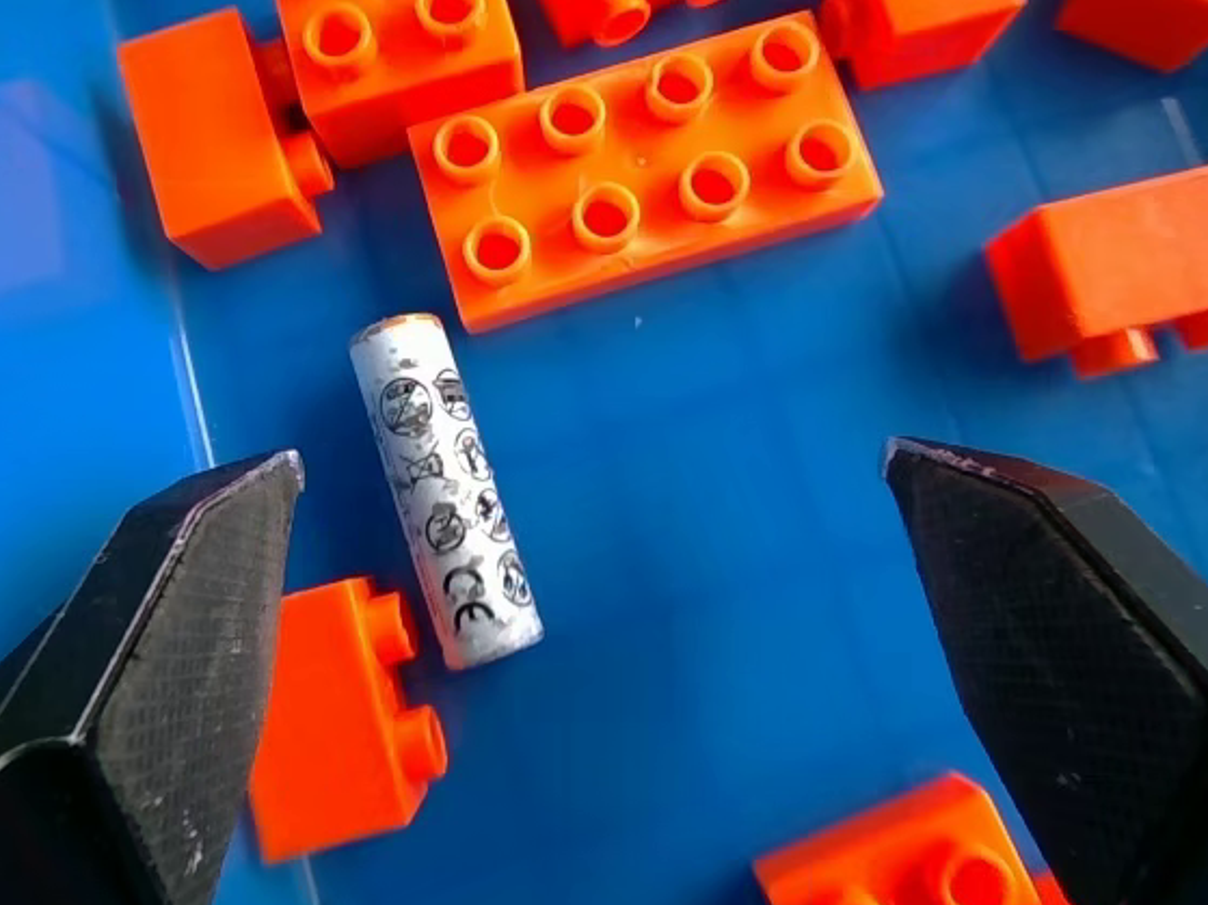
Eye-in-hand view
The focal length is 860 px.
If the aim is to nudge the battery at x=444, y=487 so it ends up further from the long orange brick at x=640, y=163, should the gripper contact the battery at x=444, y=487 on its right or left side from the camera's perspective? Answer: Right.
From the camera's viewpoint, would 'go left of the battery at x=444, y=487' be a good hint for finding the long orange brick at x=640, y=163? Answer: No.
